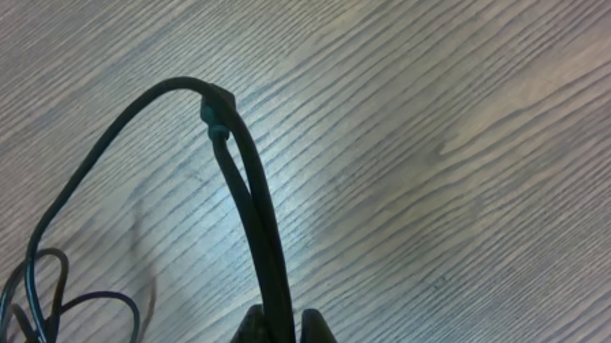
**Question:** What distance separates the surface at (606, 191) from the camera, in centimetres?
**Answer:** 34.1 centimetres

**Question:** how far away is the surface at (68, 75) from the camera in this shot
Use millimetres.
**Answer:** 345 millimetres

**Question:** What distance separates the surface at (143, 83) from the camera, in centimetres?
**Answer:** 34.4 centimetres

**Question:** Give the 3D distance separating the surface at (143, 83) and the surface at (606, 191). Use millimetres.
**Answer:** 367 millimetres

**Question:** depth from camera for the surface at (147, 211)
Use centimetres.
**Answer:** 34.3 centimetres

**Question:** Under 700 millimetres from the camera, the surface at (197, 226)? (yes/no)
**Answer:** yes

